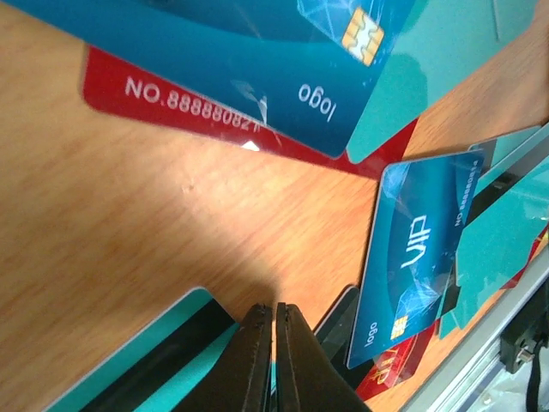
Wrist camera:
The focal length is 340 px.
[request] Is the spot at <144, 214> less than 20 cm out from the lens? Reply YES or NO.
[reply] YES
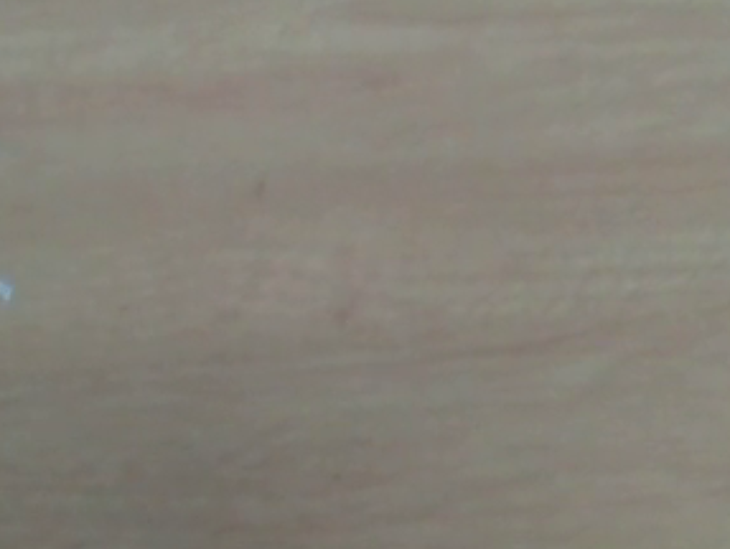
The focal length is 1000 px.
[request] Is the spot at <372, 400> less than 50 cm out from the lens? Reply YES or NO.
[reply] YES
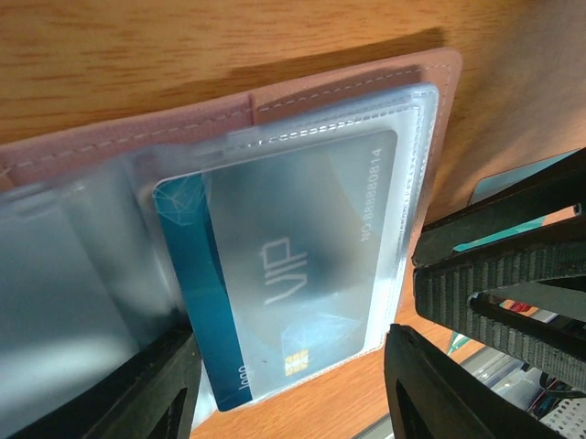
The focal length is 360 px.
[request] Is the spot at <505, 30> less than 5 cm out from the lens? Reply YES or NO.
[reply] NO
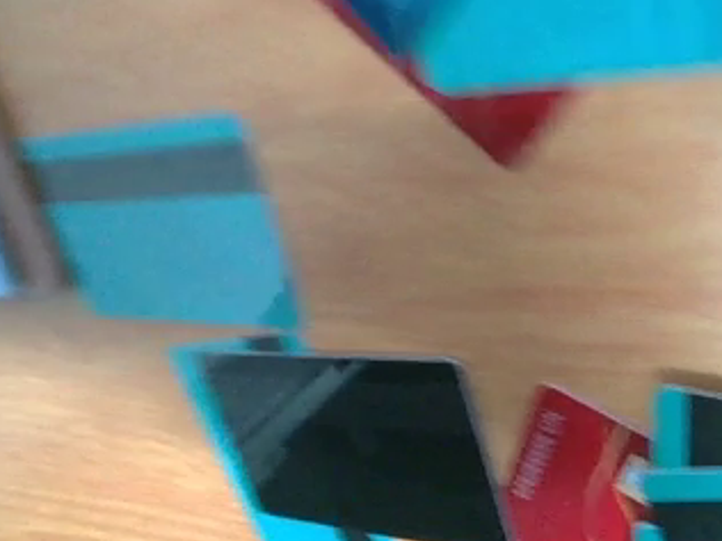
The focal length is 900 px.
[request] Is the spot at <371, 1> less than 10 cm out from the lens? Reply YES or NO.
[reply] NO
